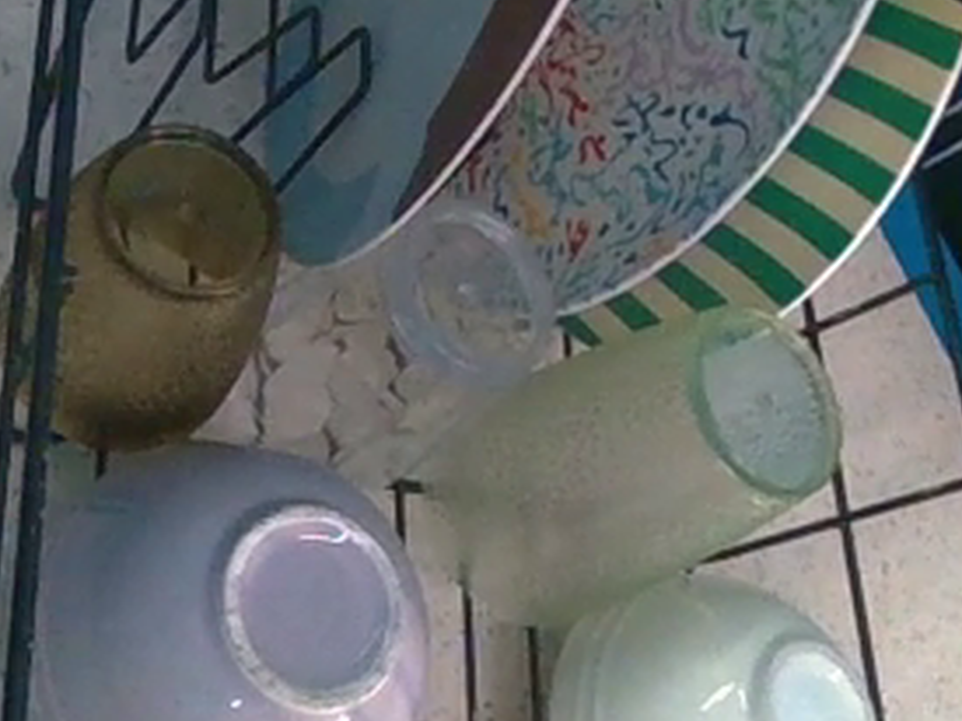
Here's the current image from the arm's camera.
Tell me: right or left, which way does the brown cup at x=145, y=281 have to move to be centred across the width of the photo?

right

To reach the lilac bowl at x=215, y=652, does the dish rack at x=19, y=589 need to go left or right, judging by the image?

right

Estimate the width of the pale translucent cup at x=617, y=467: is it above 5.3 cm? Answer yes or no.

yes

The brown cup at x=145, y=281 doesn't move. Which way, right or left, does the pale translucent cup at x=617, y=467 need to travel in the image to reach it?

left

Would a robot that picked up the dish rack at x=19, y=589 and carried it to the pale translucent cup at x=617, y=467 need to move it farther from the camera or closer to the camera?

farther

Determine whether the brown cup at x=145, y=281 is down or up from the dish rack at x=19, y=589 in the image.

up

